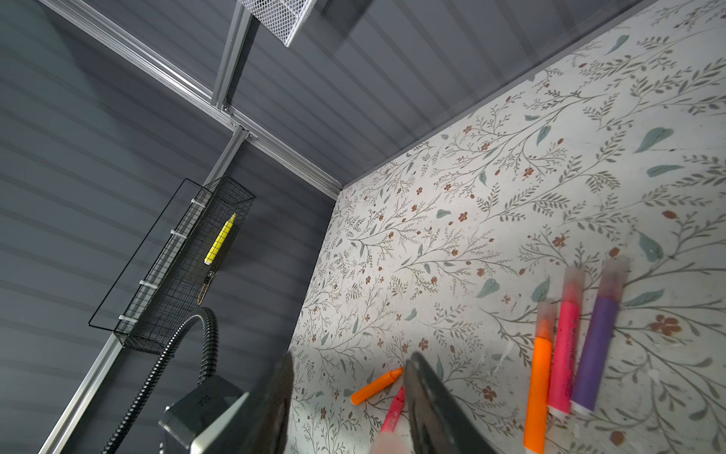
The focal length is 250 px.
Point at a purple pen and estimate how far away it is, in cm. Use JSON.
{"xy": [591, 367], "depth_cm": 22.1}
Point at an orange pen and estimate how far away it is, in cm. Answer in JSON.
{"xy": [389, 377], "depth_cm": 38.5}
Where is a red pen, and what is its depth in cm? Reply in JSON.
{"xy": [397, 405], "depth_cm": 35.6}
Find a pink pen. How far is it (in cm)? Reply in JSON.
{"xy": [565, 344], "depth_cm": 24.0}
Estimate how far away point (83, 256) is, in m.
0.550
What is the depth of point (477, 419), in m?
0.281
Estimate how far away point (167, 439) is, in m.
0.114
